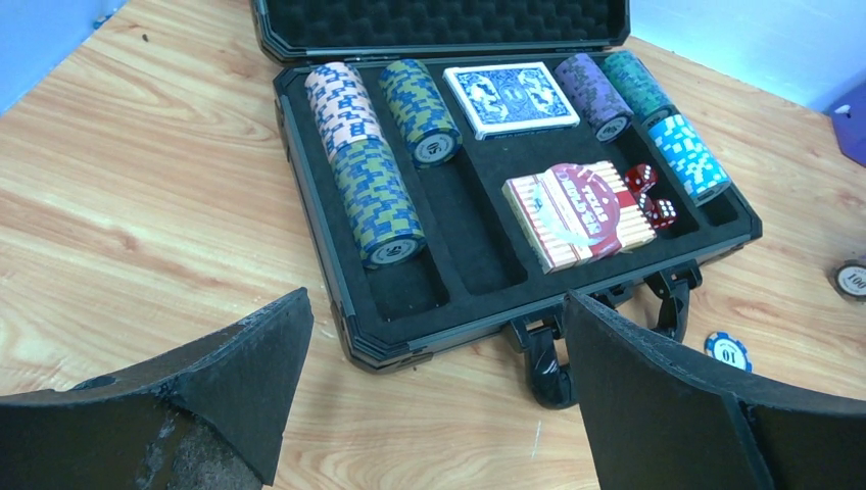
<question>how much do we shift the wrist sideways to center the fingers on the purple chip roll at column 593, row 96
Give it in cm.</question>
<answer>12.1 cm to the right</answer>
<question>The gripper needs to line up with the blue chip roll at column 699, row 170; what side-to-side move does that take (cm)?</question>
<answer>19.9 cm to the right</answer>
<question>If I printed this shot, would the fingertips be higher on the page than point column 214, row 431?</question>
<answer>yes</answer>
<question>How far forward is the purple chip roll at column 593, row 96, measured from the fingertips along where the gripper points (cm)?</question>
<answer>23.2 cm</answer>
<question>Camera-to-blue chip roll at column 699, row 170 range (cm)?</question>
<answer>33.7 cm</answer>
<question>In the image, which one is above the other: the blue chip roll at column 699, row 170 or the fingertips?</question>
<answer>the blue chip roll at column 699, row 170</answer>
